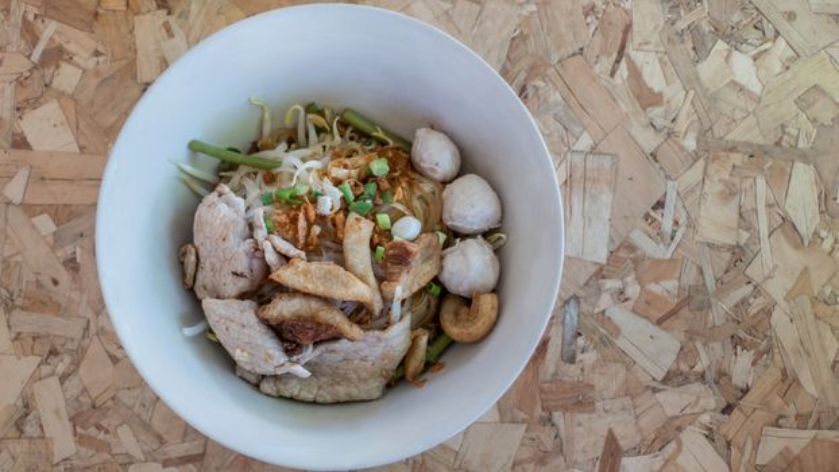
check: width of the white meatball at x=471, y=205 < 10 mm?
No.
The steamed meat slice at x=347, y=368 — real length, in millimetres? Number only.
61
How far back from the lens is the white meatball at x=471, y=205, in millimetres? Number only.
464
